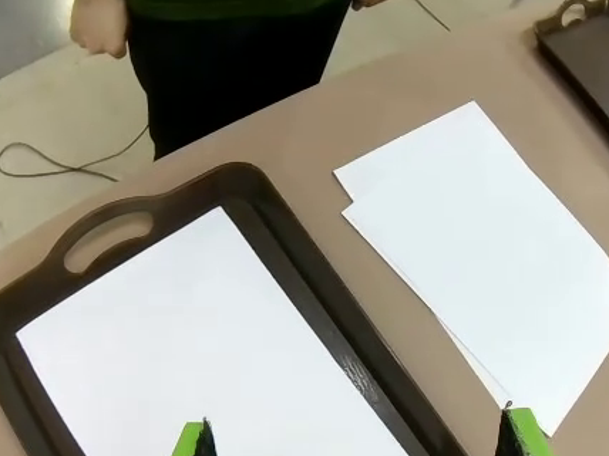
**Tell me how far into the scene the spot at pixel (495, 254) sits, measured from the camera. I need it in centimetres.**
That's 49.2 centimetres.

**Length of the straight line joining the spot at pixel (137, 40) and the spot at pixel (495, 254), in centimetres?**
The distance is about 53.0 centimetres.

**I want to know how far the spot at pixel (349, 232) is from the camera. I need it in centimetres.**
47.1 centimetres, roughly.

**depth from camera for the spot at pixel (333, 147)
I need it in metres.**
Roughly 0.503 metres.

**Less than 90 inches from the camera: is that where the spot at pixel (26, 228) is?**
Yes

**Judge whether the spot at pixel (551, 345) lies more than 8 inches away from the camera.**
Yes

